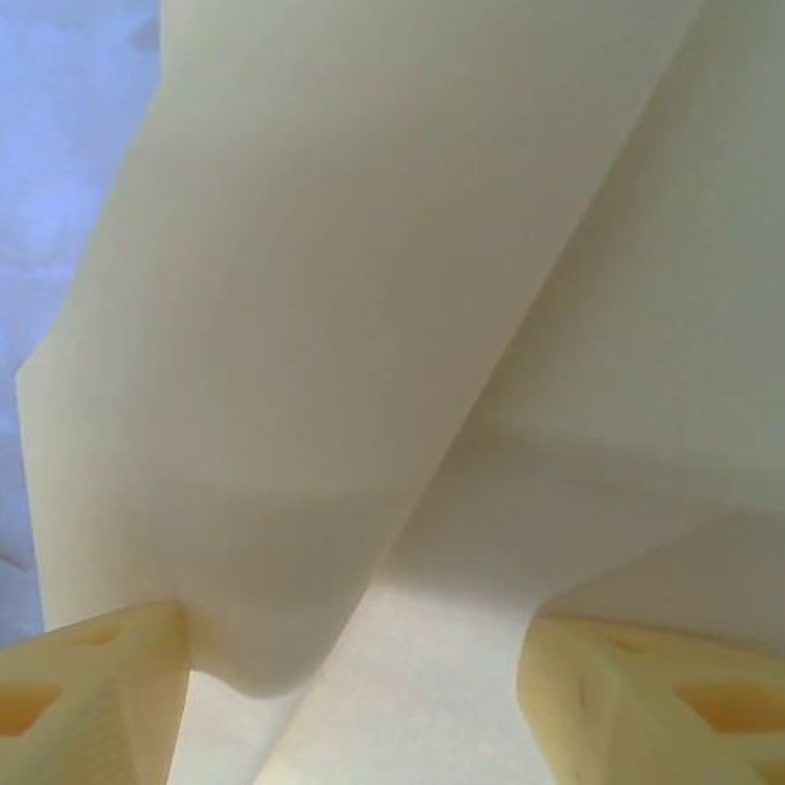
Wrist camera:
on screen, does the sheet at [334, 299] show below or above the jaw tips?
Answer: above
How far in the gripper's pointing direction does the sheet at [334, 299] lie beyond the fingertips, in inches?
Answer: 0.4 in
